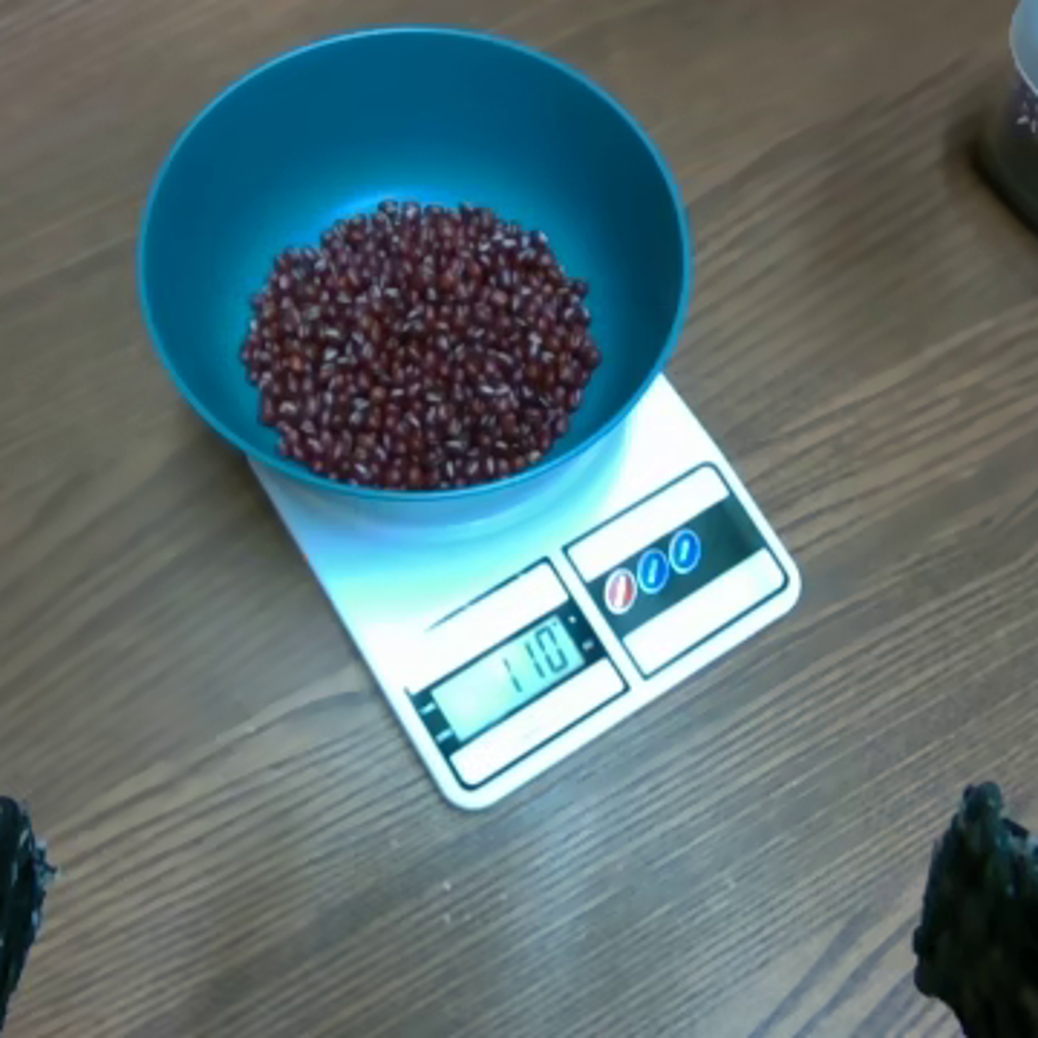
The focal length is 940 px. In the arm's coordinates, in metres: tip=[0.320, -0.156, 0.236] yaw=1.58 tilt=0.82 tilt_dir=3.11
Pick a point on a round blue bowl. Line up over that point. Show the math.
Round blue bowl: pixel (393, 113)
Where the gripper would land: (463, 869)
Error right in the picture ≈ -0.031 m
Error up in the picture ≈ 0.251 m
Picture right, in the arm's axes = (cos(yaw), sin(yaw)) = (cos(1.58), sin(1.58)) = (-0.009, 1.000)
Picture up, in the arm's axes = (-sin(yaw), cos(yaw)) = (-1.000, -0.009)
Move = error right × picture right + error up × picture up = -0.031 × (-0.009, 1.000) + 0.251 × (-1.000, -0.009) = (-0.251, -0.033) m
Target = tip + move = (0.320, -0.156) + (-0.251, -0.033) = (0.069, -0.189) m
Distance to move = √((-0.251)² + (-0.033)²) = 0.253 m
Lined up already (within 0.02 m)? 0.253 ≥ 0.02, so no
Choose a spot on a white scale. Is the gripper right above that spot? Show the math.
White scale: pixel (540, 601)
Where the gripper would land: (463, 869)
Error right in the picture ≈ 0.026 m
Error up in the picture ≈ 0.090 m
Picture right, in the arm's axes = (cos(yaw), sin(yaw)) = (cos(1.58), sin(1.58)) = (-0.009, 1.000)
Picture up, in the arm's axes = (-sin(yaw), cos(yaw)) = (-1.000, -0.009)
Move = error right × picture right + error up × picture up = 0.026 × (-0.009, 1.000) + 0.090 × (-1.000, -0.009) = (-0.090, 0.025) m
Target = tip + move = (0.320, -0.156) + (-0.090, 0.025) = (0.230, -0.131) m
Distance to move = √((-0.090)² + 0.025²) = 0.093 m
Lined up (within 0.02 m)? 0.093 ≥ 0.02, so no
